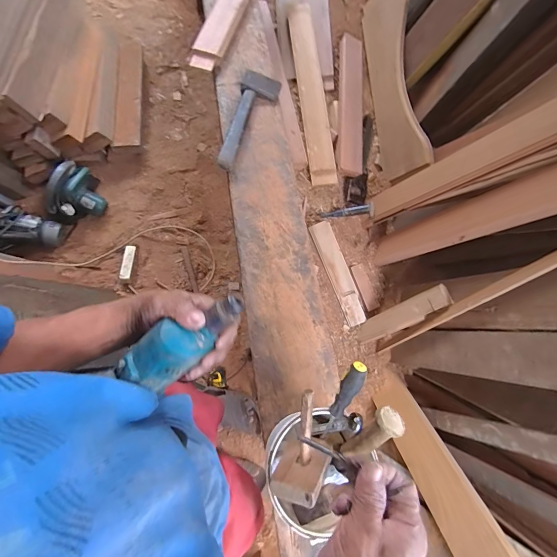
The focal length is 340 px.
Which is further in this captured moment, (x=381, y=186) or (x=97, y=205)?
(x=97, y=205)

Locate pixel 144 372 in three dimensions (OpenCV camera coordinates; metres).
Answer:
(-0.152, 0.106, 0.389)

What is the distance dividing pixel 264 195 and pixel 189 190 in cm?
82.2

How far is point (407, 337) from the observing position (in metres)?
1.05

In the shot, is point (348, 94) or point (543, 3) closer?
point (543, 3)

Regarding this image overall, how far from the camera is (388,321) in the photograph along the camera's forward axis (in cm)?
107.0

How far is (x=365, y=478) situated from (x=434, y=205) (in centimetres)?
91.1

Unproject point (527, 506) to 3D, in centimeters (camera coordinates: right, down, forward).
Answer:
(54.6, 50.0, 75.5)

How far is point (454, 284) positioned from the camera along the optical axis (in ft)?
3.08

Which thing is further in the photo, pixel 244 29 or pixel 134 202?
pixel 134 202

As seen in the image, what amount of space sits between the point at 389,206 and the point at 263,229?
44.4 centimetres

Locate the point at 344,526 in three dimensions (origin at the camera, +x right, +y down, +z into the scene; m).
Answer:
(0.057, 0.212, 0.295)

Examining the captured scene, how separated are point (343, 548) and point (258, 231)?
695mm

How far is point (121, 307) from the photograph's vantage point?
1.415 feet

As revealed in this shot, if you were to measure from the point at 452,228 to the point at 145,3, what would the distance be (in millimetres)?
2183

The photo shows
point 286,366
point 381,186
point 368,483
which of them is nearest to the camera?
point 368,483

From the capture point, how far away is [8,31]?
48.93 inches

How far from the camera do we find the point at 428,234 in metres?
0.96

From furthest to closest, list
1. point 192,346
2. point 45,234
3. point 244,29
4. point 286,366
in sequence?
point 45,234, point 244,29, point 286,366, point 192,346

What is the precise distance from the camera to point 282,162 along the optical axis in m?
0.94

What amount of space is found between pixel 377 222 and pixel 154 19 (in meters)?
1.80

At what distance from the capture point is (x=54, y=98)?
1343mm

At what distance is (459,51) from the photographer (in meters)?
1.05
